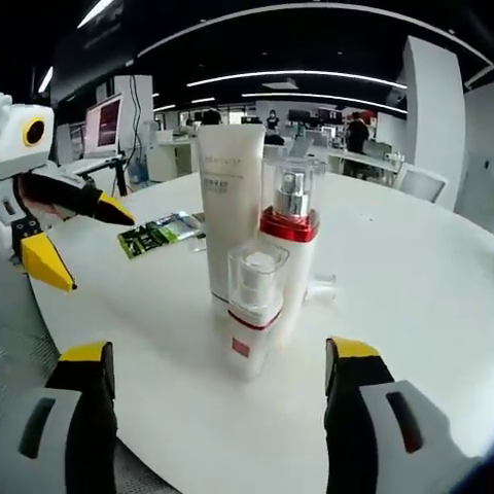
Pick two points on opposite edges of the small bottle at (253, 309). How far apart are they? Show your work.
Physical span ~ 3.2 cm
Edge pixels: (228, 306), (280, 313)
Apparent span = sqrt((280 - 228)**2 + (313 - 306)**2) = 52 px
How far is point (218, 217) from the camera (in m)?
0.171
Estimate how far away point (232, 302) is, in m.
0.127
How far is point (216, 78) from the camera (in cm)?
412.2
